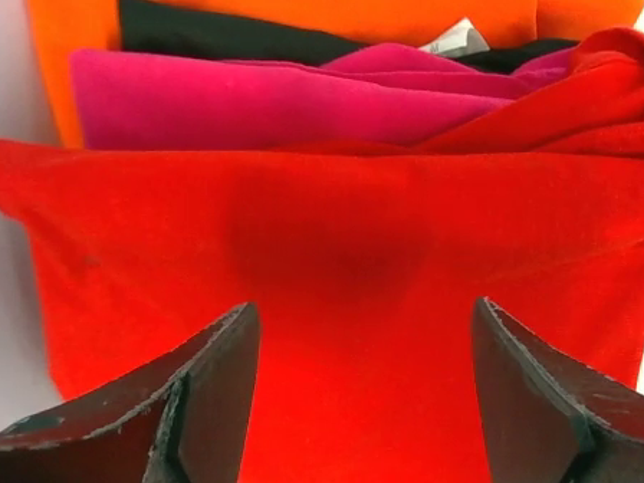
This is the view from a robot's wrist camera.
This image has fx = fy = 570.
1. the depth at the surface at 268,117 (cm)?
Depth: 21.0 cm.
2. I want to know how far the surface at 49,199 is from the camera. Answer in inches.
7.3 in or so.
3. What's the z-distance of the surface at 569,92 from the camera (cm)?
About 19.0 cm.
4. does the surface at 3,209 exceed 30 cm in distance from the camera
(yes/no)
no
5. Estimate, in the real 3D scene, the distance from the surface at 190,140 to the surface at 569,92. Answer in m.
roughly 0.141 m
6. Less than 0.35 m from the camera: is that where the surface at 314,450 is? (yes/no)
yes
